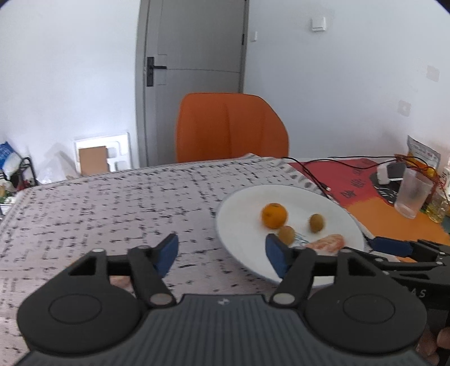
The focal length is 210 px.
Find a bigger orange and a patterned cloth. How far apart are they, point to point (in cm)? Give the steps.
Bigger orange: pixel (274, 215), depth ≈ 28.1 cm
Patterned cloth: pixel (119, 211), depth ≈ 30.5 cm
Gap across the image ≈ 23.6 cm
Depth gap = 30.5 − 28.1 = 2.4 cm
Straight-line distance = √(gap across the image² + depth gap²) = √(23.6² + 2.4²) = 23.7 cm
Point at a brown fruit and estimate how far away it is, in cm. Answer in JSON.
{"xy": [316, 220], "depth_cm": 28.0}
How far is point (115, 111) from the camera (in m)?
1.340
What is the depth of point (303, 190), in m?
0.333
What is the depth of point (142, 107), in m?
1.398
